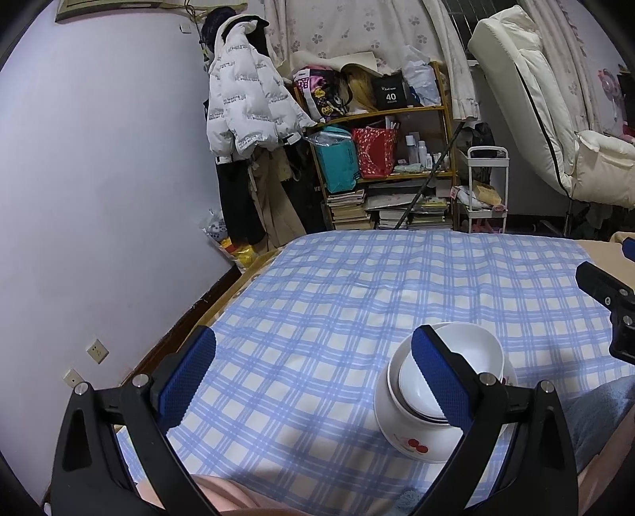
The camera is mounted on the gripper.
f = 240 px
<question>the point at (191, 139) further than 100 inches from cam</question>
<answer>no</answer>
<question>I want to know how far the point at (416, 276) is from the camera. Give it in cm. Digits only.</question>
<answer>45.3</answer>
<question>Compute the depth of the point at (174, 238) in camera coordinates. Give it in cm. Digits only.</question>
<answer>110.0</answer>
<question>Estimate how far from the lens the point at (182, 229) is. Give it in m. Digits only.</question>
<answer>1.139</answer>
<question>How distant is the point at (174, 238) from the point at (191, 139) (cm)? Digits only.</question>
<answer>55.2</answer>
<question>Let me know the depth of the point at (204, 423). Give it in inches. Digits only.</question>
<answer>11.0</answer>
